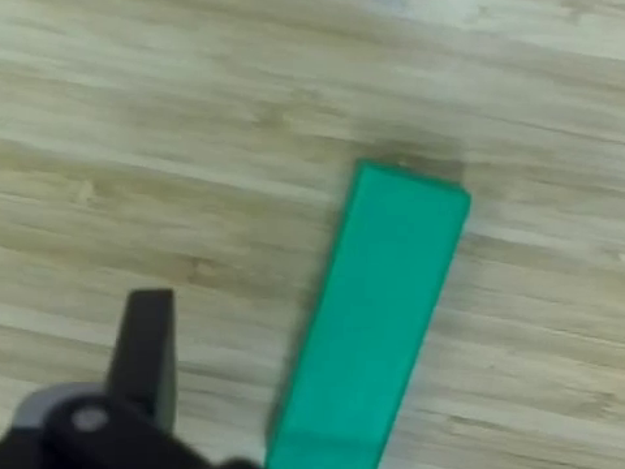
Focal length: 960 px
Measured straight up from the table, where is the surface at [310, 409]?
2 cm
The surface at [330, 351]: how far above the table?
2 cm
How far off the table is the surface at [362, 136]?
0 cm
